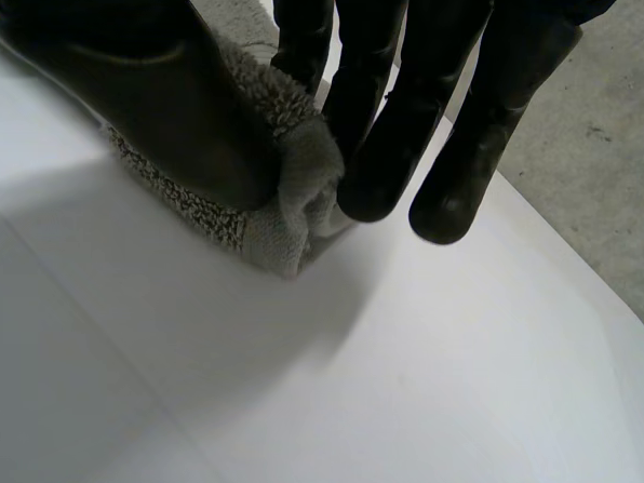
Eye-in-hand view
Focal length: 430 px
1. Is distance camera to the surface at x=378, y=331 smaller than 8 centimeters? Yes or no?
no
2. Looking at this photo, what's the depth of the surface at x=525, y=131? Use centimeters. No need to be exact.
53 centimeters
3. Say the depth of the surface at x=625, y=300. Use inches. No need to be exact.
21 inches
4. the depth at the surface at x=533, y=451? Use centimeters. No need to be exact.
19 centimeters
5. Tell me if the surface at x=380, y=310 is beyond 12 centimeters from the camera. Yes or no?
yes
